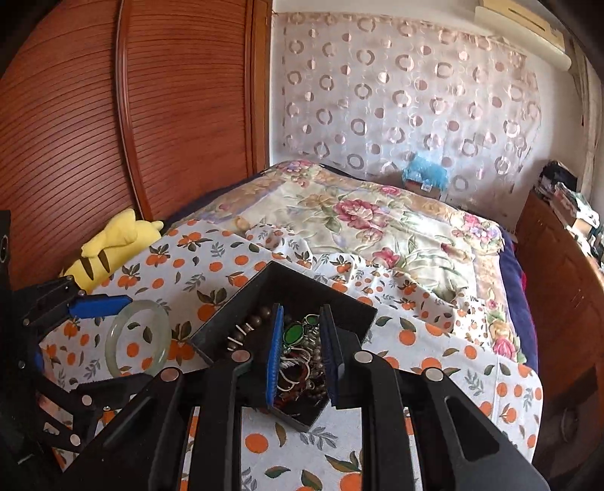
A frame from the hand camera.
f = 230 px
1. Not the pixel distance, the real one: how far is the spot at (334, 189) from the spot at (234, 187), in centimetres? Roughly is fine.
52 cm.
2. Not the pixel distance, the real one: how far is the spot at (362, 281) from the spot at (269, 154), in centimetres? Roughly is fine.
200 cm.
3. Not the pixel distance, the real one: how far is the spot at (269, 379) from the spot at (411, 134), in centimetres? Roughly is fine.
201 cm.
4. Depth-wise, the spot at (334, 189) or the spot at (269, 154): which comes first?
The spot at (334, 189).
5. What is the depth value of the spot at (234, 187), in centimetres? Roughly is fine.
110 cm.
6. If I'm looking through this camera, how far away is the spot at (362, 281), in centimetres? Roughly is fine.
69 cm.
7. distance from camera to the spot at (411, 134), in centimetres? Roughly is fine.
155 cm.
8. Given 10 cm, is the spot at (320, 285) nearer the camera than that?
No.
